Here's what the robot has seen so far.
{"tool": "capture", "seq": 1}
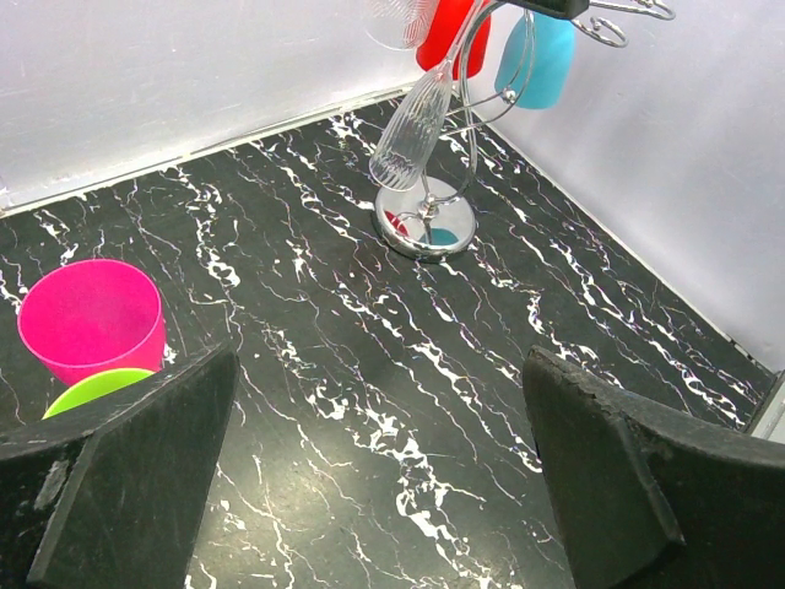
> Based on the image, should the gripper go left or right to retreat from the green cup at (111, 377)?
Right
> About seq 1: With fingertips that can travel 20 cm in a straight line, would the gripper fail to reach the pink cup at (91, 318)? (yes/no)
Yes
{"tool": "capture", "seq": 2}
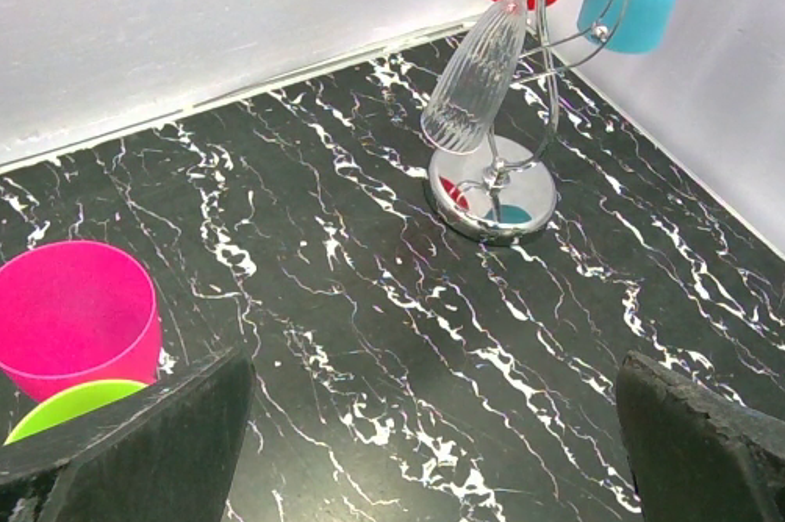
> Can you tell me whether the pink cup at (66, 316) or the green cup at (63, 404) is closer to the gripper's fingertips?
The green cup
